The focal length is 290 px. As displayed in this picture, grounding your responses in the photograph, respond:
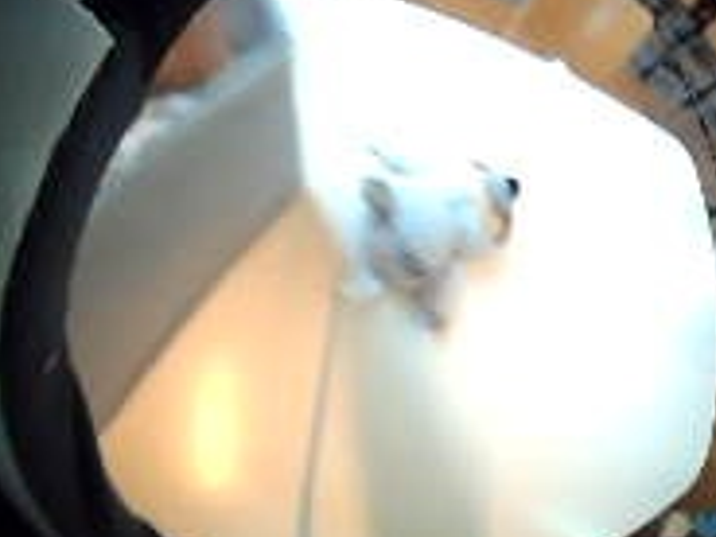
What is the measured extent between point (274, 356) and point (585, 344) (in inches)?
11.96

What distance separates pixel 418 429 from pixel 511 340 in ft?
0.378

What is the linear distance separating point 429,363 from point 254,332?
5.55 inches

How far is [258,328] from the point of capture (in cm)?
23.1

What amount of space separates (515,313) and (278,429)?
0.226 m

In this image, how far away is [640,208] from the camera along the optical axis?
0.305 metres

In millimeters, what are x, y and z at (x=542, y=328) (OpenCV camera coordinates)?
(177, 68, 257)

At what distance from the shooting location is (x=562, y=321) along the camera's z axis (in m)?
0.260

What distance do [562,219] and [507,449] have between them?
0.251 metres

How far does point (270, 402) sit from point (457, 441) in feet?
0.500

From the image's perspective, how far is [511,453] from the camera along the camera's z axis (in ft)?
0.754

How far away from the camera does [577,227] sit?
28.3 cm

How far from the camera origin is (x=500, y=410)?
237 mm

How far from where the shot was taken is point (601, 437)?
0.791 feet

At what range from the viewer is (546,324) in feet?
0.847

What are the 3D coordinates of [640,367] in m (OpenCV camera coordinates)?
(0.339, 0.151, 0.261)

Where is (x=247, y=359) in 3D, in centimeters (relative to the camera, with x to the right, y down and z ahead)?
(-8.6, 7.2, 22.5)

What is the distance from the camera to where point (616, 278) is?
10.96 inches
